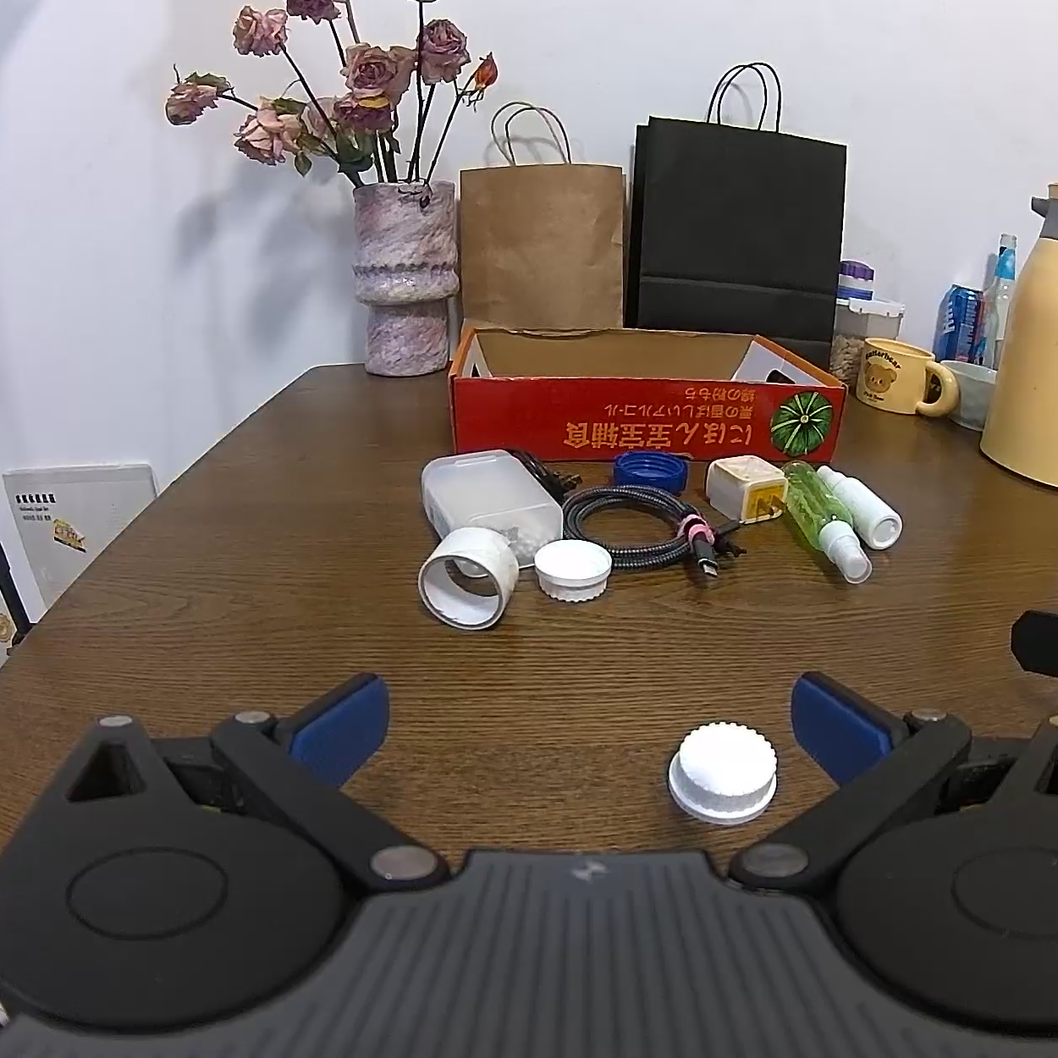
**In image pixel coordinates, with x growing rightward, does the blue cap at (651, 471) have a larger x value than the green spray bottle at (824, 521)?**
no

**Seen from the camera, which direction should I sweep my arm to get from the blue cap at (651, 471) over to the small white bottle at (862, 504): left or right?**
right

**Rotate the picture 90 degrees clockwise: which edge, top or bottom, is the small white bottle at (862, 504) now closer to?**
bottom

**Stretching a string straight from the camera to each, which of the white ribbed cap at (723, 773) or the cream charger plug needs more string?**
the cream charger plug

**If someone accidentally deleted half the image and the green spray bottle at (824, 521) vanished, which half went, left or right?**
right

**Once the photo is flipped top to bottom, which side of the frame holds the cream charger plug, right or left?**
right

